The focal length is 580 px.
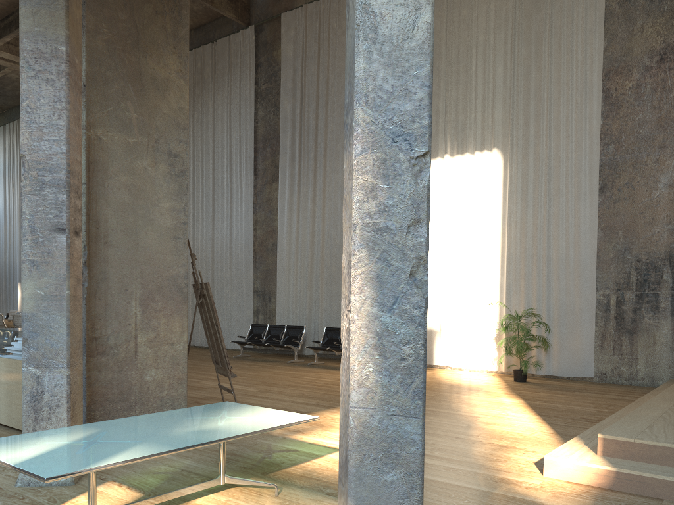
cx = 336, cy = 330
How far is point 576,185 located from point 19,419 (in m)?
9.48

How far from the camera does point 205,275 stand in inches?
654

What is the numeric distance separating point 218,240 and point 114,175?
11288 mm

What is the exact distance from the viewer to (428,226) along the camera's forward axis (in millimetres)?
2409

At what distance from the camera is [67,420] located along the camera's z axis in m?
4.13

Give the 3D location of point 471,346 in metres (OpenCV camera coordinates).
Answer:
(2.72, 0.31, 11.68)

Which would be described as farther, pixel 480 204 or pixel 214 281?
pixel 214 281

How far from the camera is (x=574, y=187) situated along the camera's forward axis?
10452mm

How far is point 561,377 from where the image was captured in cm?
1083

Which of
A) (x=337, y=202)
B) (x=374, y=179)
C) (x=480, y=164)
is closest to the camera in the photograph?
(x=374, y=179)

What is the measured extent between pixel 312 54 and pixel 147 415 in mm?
12549

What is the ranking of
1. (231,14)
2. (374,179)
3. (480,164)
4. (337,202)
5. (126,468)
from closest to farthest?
1. (374,179)
2. (126,468)
3. (480,164)
4. (337,202)
5. (231,14)

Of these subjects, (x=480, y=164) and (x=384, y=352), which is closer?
(x=384, y=352)

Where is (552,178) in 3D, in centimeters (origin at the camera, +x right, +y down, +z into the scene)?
(399, -282, 1072)

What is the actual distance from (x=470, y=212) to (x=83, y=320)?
8624mm

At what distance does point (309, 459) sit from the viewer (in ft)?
16.1

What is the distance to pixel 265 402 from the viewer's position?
7780mm

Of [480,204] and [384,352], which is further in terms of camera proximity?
[480,204]

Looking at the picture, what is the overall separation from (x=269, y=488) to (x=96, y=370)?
206 cm

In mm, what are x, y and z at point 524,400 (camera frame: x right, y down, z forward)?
(2679, 1001, 8245)

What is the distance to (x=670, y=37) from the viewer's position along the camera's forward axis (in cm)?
962

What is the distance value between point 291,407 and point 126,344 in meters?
2.63

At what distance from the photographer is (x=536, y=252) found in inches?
427
